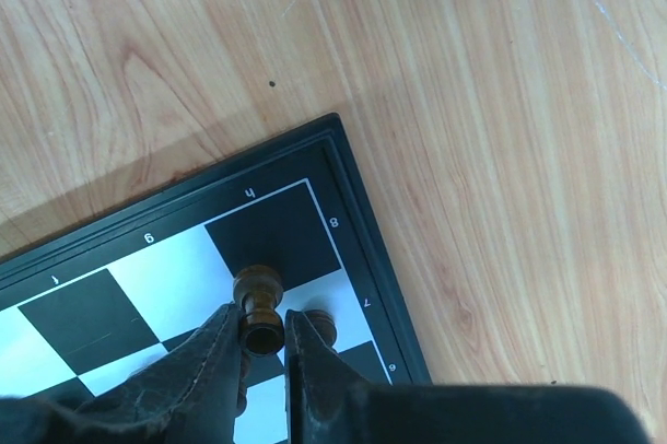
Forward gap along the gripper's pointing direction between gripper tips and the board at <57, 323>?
0.5 centimeters
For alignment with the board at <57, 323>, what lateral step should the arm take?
left 7.2 centimeters
